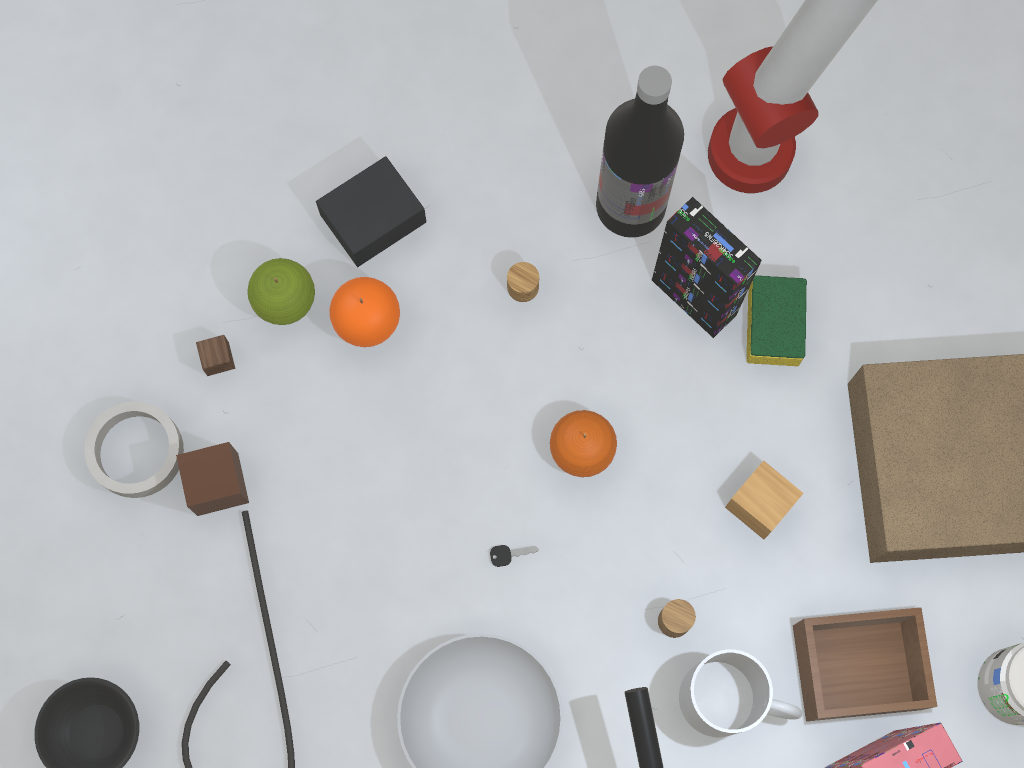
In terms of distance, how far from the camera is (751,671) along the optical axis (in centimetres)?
150.9

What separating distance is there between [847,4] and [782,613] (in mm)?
600

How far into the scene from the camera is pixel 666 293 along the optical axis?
65.31 inches

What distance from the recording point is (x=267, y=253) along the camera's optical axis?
167.5 cm

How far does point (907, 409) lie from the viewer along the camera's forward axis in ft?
5.085

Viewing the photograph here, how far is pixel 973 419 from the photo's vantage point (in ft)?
5.075

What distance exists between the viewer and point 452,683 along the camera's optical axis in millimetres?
1554

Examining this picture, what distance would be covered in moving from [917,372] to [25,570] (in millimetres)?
920

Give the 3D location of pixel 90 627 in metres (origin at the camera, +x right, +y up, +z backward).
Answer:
(-0.424, -0.245, -1.574)

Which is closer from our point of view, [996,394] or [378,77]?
[996,394]

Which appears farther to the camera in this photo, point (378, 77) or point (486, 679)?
point (378, 77)

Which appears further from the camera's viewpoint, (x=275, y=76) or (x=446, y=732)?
(x=275, y=76)

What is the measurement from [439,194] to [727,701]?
61.2 centimetres

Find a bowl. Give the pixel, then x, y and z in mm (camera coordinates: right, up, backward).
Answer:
(480, 707), at (-31, -320, -1549)

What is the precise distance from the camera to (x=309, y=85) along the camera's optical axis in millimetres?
1725

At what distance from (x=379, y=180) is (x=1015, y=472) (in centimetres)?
71.0

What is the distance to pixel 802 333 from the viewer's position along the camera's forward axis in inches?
63.48

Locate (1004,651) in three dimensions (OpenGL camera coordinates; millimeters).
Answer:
(475, -258, -1511)

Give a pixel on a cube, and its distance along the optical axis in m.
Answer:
[212,479], 1.557 m
